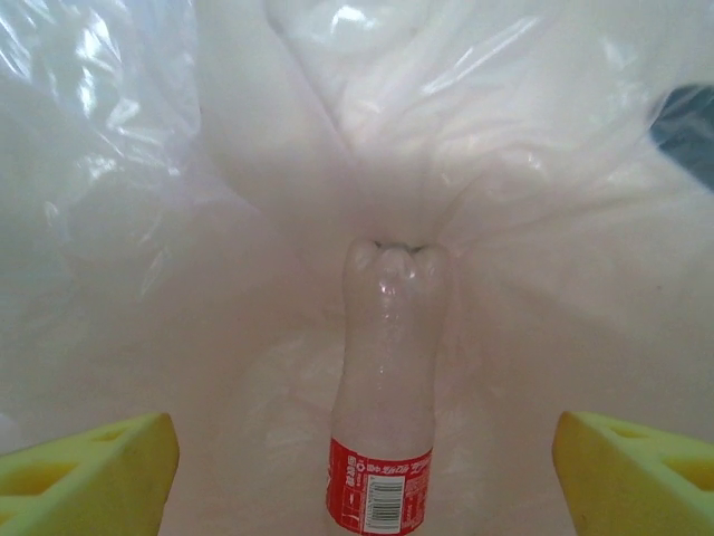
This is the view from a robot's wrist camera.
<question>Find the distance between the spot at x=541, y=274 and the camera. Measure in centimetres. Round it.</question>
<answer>I'd say 22 centimetres.</answer>
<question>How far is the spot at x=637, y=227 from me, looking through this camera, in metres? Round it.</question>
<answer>I'd say 0.17 metres.</answer>
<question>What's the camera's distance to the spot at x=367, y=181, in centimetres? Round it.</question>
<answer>About 21 centimetres from the camera.</answer>
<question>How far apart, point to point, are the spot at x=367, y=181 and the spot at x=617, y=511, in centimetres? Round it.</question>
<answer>Close to 16 centimetres.</answer>
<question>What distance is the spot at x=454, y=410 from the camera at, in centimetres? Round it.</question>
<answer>It's roughly 32 centimetres from the lens.</answer>
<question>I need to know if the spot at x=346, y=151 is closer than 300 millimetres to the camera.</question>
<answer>yep</answer>
